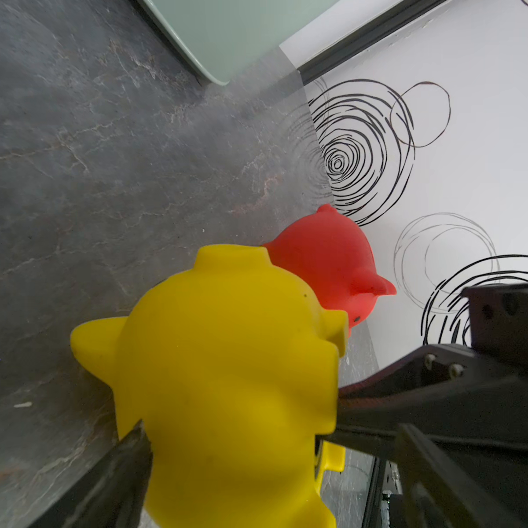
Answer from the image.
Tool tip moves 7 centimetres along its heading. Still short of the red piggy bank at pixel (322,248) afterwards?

yes

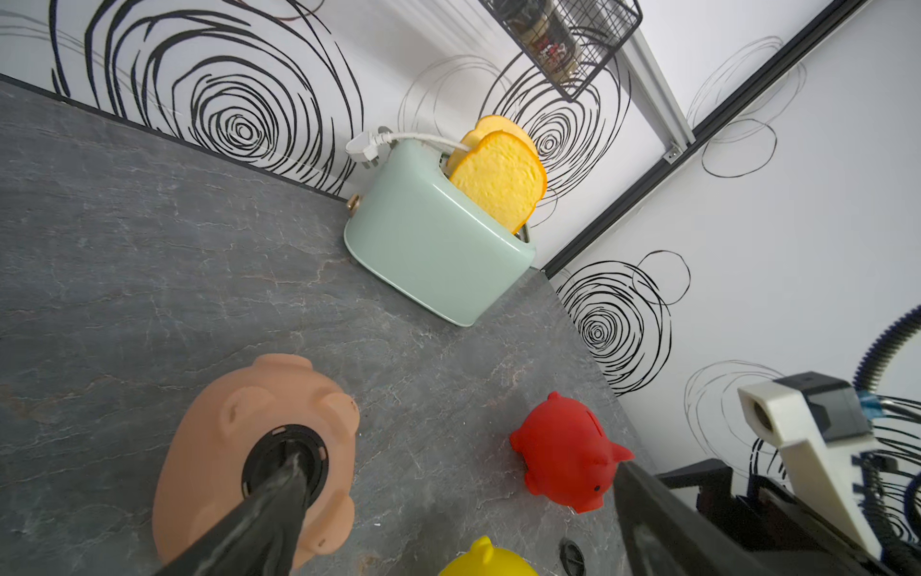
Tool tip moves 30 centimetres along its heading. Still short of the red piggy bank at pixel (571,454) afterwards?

no

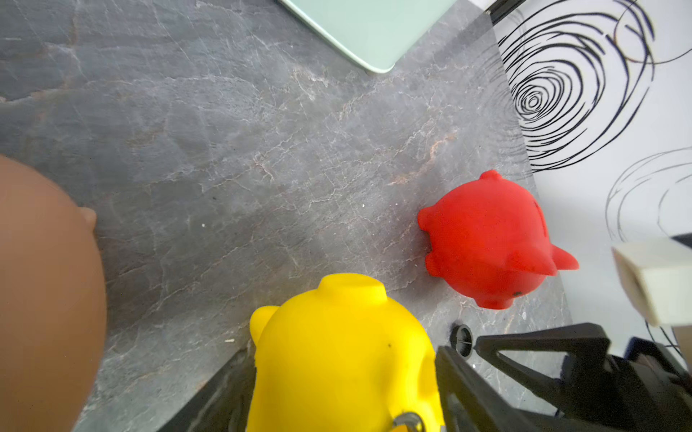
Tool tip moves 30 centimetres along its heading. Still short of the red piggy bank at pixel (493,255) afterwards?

no

